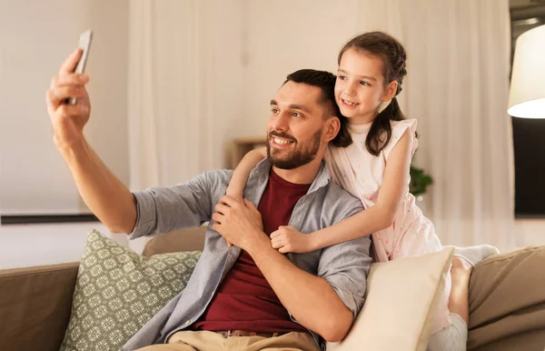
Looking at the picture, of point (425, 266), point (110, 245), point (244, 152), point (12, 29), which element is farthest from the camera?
point (244, 152)

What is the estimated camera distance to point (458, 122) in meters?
3.22

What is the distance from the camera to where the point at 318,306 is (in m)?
1.28

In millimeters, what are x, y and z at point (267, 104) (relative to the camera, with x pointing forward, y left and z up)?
(4027, 38, 540)

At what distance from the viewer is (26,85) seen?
241 cm

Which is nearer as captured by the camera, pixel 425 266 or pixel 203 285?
pixel 425 266

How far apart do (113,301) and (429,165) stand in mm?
2257

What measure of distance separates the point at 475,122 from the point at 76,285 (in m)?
2.44

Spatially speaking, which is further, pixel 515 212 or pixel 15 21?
pixel 515 212

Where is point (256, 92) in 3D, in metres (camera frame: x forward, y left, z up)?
(4.10, 0.12, 0.64)

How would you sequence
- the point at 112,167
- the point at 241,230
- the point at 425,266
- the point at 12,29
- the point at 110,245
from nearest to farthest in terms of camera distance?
the point at 425,266
the point at 241,230
the point at 110,245
the point at 12,29
the point at 112,167

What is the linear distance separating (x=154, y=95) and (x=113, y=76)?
239 mm

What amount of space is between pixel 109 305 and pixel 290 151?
71cm

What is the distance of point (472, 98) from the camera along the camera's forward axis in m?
3.18

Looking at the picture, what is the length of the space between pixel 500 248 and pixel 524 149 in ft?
2.15

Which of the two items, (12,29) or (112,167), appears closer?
(12,29)

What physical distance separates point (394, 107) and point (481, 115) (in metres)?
1.81

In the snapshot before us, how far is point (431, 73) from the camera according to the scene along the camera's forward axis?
10.9 ft

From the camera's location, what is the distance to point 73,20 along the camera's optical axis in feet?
8.79

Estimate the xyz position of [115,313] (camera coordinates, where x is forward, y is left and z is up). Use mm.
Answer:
(1592, 469, -412)

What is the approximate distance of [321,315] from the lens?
1.27m

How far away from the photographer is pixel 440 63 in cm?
330

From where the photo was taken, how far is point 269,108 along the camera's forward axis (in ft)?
13.2
